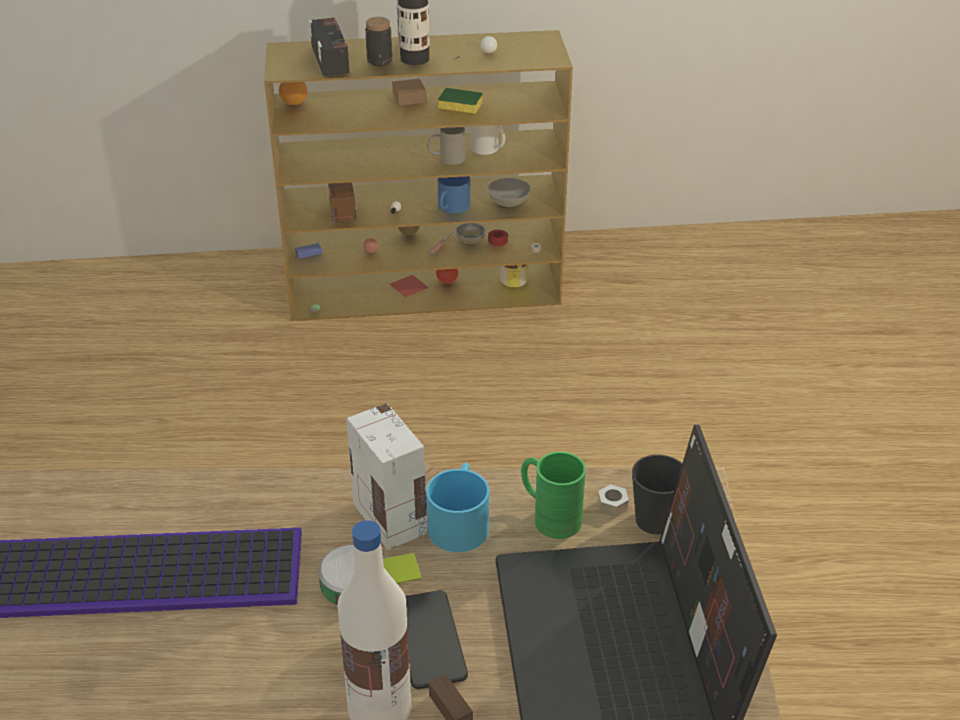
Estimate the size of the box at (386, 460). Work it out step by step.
Physical size ≈ 19.2 cm
Opposite edges: (382, 405), (394, 546)
Size in the image = √((394 − 382)² + (546 − 405)²) = 142 px
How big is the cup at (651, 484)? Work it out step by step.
Physical size ≈ 10.3 cm
Opposite edges: (639, 527), (660, 455)
Size in the image = √((660 − 639)² + (527 − 455)²) = 75 px
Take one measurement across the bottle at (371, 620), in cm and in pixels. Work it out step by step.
Physical size ≈ 7.4 cm
Opposite edges: (339, 622), (406, 618)
Size in the image = √((406 − 339)² + (622 − 618)²) = 67 px
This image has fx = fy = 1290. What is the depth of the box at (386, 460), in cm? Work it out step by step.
Depth = focal length × physical size / size in the image = 1290 × 19.2 / 142 = 174.4 cm
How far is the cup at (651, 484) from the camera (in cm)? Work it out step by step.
Depth = focal length × physical size / size in the image = 1290 × 10.3 / 75 = 177.2 cm
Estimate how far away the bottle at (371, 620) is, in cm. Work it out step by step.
Depth = focal length × physical size / size in the image = 1290 × 7.4 / 67 = 142.5 cm
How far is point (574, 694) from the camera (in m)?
1.55
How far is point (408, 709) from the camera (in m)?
1.53
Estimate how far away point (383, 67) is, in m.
3.31
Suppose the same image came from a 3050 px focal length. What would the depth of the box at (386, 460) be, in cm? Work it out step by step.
Depth = focal length × physical size / size in the image = 3050 × 19.2 / 142 = 412.4 cm
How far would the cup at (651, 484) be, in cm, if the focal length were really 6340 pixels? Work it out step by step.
Depth = focal length × physical size / size in the image = 6340 × 10.3 / 75 = 870.7 cm
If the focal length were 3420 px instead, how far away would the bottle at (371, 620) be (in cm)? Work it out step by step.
Depth = focal length × physical size / size in the image = 3420 × 7.4 / 67 = 377.7 cm
